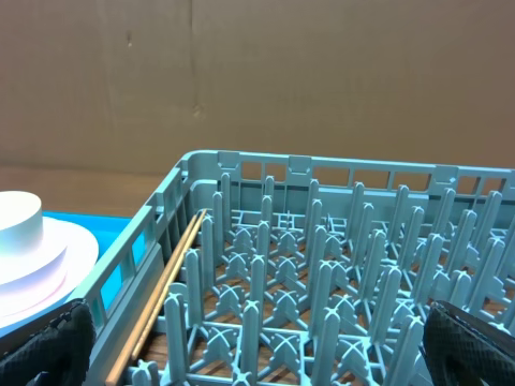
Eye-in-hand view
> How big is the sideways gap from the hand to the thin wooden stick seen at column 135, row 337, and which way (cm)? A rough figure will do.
Something like 10 cm left.
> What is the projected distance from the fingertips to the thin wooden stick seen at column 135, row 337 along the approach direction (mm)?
129 mm more.
